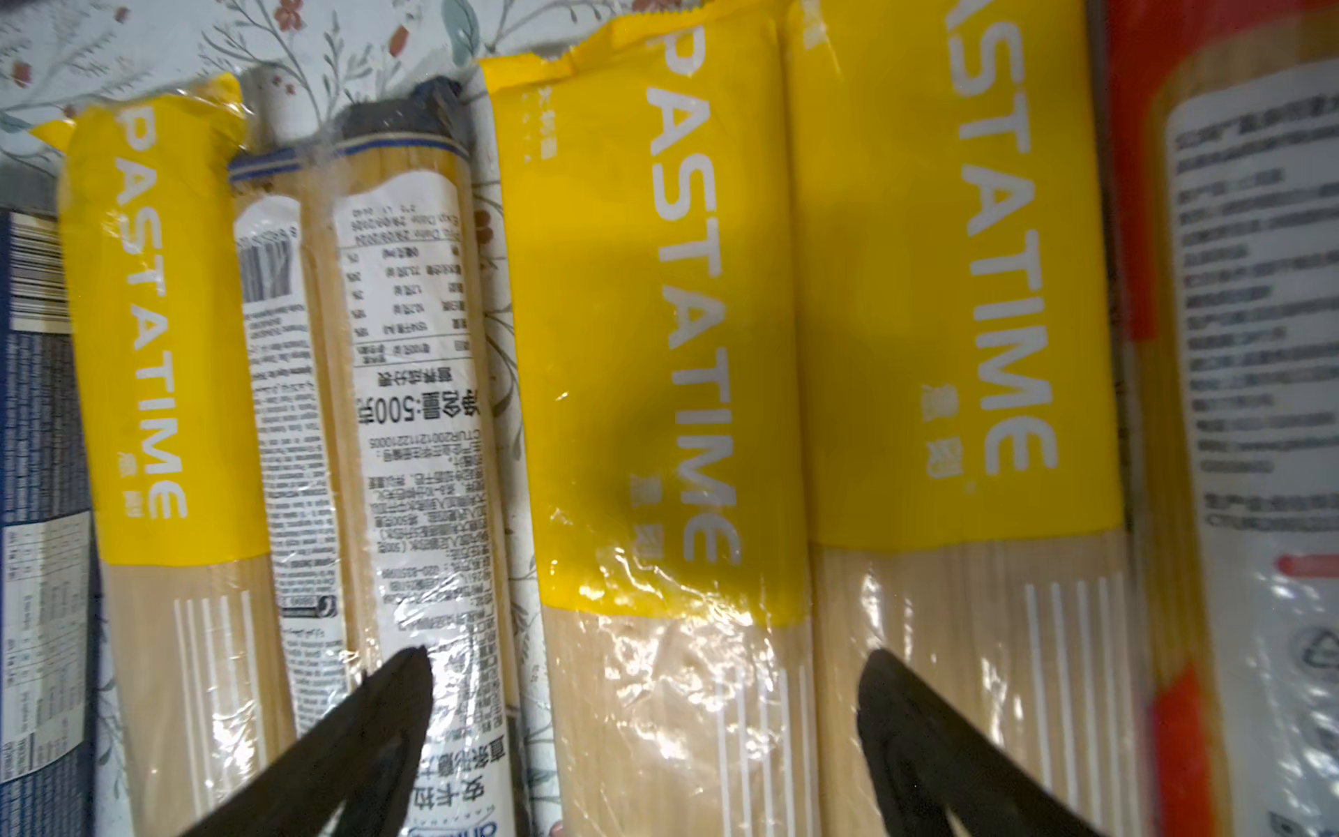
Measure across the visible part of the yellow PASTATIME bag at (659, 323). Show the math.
Actual size ≈ 8.0 cm
Opposite edges: (517, 338), (792, 309)
Apparent size = √((792 − 517)² + (338 − 309)²) = 277 px
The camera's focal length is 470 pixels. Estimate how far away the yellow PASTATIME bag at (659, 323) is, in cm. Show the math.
Distance = focal length × actual size / apparent size = 470 × 8.0 / 277 = 13.6 cm
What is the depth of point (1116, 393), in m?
0.127
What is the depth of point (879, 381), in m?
0.122
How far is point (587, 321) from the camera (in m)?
0.135
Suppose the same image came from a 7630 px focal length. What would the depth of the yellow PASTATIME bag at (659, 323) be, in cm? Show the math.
Distance = focal length × actual size / apparent size = 7630 × 8.0 / 277 = 220.4 cm
